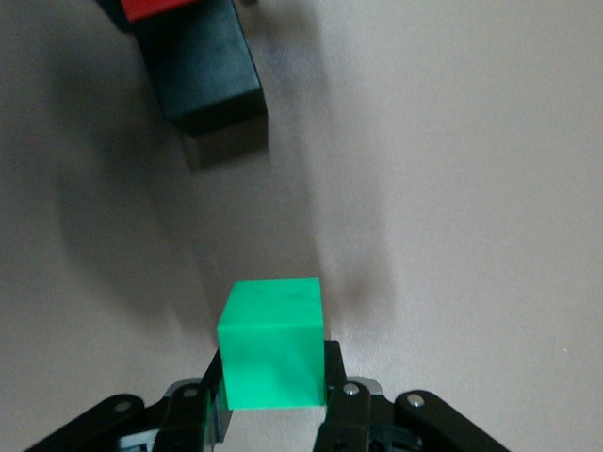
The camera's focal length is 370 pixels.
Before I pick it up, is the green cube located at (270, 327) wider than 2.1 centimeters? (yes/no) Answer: Yes.
